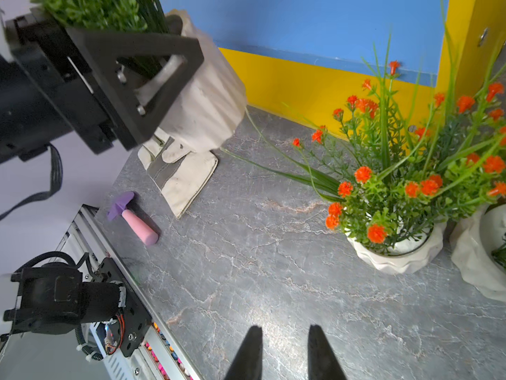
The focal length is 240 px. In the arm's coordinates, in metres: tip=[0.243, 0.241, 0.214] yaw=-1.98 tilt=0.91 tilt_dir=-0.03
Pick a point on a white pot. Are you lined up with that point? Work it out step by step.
White pot: pixel (476, 237)
Going straight down, the gripper lands at: (361, 316)
Offset right in the image ≈ 0.101 m
Offset up in the image ≈ 0.057 m
Image right, in the arm's axes = (cos(yaw), sin(yaw)) = (cos(-1.98), sin(-1.98)) = (-0.398, -0.917)
Image up, in the arm's axes = (-sin(yaw), cos(yaw)) = (0.917, -0.398)
Move = offset right * image right + offset up * image up = 0.101 * (-0.398, -0.917) + 0.057 * (0.917, -0.398) = (0.012, -0.115) m
New position = tip + move = (0.243, 0.241) + (0.012, -0.115) = (0.255, 0.126) m
Length of the move = sqrt(0.012^2 + (-0.115)^2) = 0.116 m
Lined up (within 0.02 m)? 0.116 >= 0.02, so no
